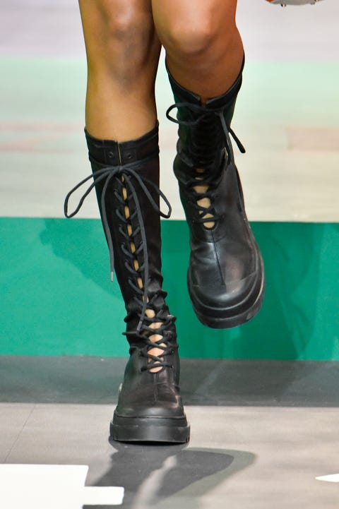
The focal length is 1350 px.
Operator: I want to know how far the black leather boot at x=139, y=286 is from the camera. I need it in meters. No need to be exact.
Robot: 1.9 m
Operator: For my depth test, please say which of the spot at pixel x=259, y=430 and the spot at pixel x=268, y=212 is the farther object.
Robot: the spot at pixel x=268, y=212
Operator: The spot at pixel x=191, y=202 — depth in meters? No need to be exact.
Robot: 1.9 m
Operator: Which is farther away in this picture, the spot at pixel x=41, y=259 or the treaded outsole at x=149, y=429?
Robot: the spot at pixel x=41, y=259
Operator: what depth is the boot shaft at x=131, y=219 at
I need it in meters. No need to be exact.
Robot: 1.9 m
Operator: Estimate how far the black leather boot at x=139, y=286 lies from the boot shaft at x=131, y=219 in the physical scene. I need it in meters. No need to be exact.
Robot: 0.1 m
